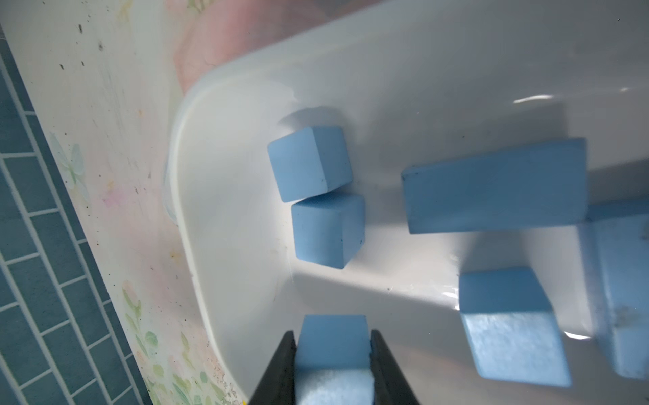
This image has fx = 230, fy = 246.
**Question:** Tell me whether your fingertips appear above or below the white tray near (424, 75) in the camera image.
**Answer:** below

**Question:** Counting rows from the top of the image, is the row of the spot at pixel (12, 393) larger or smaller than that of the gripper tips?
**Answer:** larger

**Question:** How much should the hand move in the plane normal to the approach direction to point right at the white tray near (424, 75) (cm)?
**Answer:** right by 4 cm; up by 9 cm

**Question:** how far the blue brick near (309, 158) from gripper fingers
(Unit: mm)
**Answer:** 75 mm

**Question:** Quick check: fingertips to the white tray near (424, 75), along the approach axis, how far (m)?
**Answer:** 0.06 m

